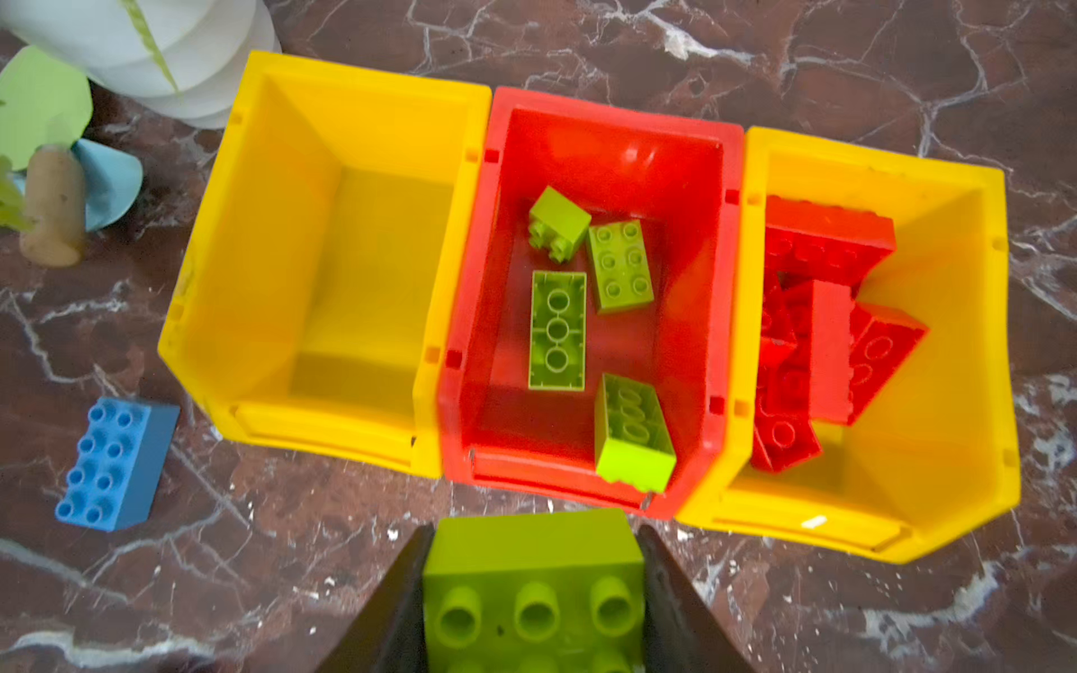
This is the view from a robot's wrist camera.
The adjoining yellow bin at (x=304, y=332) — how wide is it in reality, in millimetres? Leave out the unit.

121

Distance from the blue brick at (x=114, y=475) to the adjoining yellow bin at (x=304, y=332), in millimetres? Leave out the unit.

118

